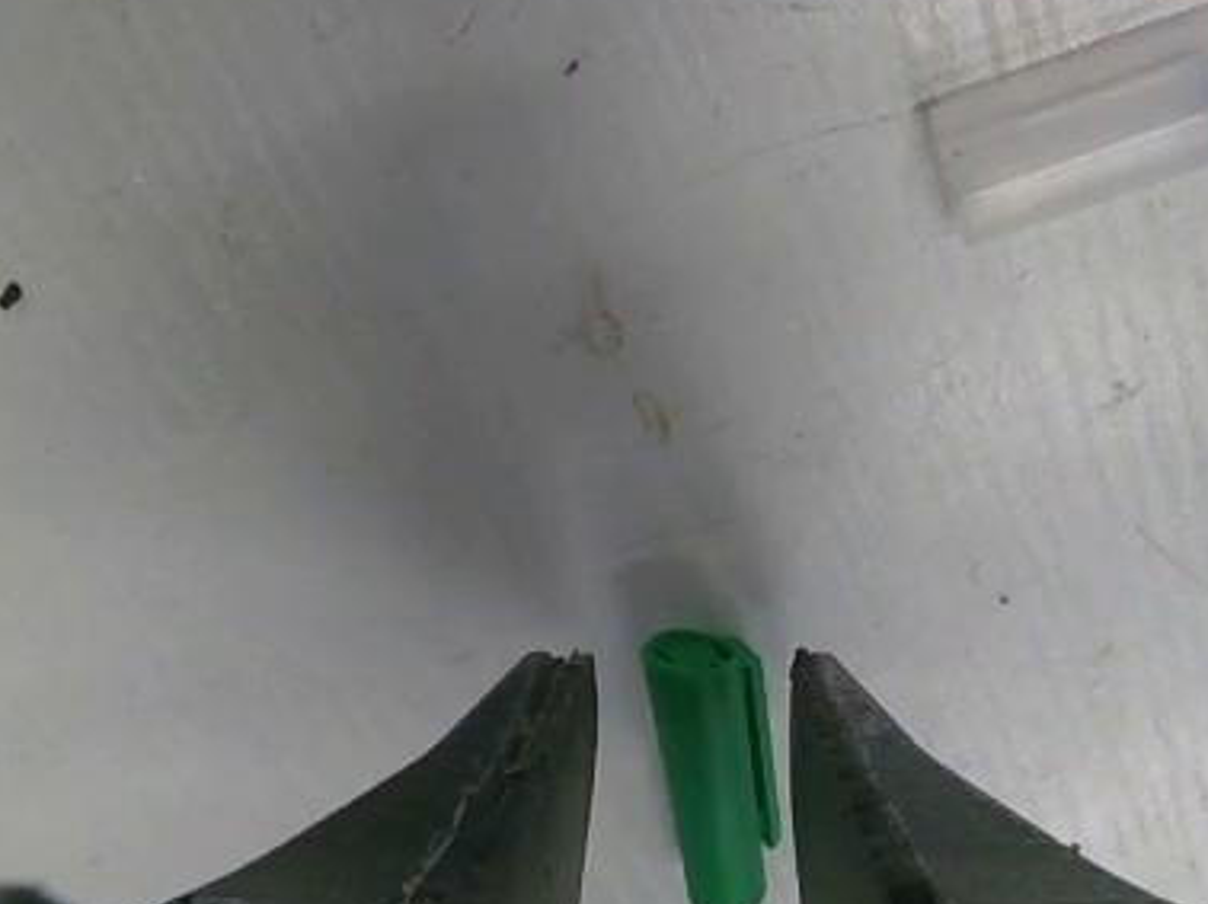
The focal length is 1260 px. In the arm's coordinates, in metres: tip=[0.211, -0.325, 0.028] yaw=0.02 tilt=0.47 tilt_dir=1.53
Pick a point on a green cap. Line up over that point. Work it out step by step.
Green cap: pixel (707, 704)
Spot straight below the gripper: (685, 649)
Offset right in the picture ≈ 0.003 m
Offset up in the picture ≈ -0.006 m
Picture right, in the arm's axes = (cos(yaw), sin(yaw)) = (cos(0.02), sin(0.02)) = (1.000, 0.020)
Picture up, in the arm's axes = (-sin(yaw), cos(yaw)) = (-0.020, 1.000)
Move = offset right * picture right + offset up * picture up = 0.003 * (1.000, 0.020) + (-0.006) * (-0.020, 1.000) = (0.003, -0.006) m
New position = tip + move = (0.211, -0.325) + (0.003, -0.006) = (0.214, -0.331) m
Length of the move = sqrt(0.003^2 + (-0.006)^2) = 0.007 m
Lined up already (within 0.02 m)? 0.007 < 0.02, so yes
